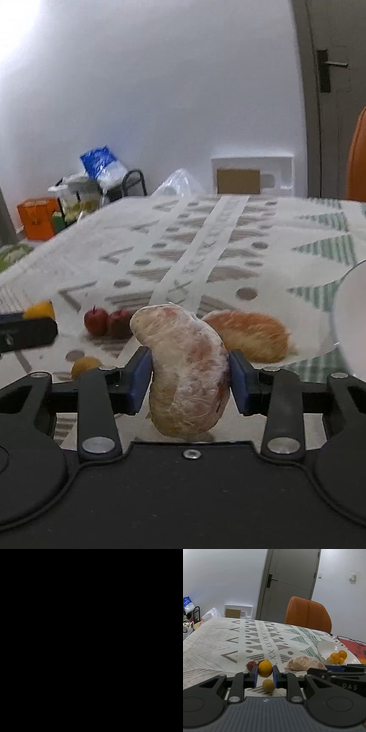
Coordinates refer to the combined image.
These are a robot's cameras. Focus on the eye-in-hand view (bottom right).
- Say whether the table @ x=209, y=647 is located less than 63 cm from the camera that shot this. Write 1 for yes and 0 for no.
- 1
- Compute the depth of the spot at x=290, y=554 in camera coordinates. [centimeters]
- 129.3 cm
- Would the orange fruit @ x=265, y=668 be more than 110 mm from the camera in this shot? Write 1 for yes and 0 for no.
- 1
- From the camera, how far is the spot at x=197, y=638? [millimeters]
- 281 mm
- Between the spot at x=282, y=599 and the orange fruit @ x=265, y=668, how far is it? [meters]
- 1.676 m
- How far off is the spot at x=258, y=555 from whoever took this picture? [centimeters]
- 123.8 cm
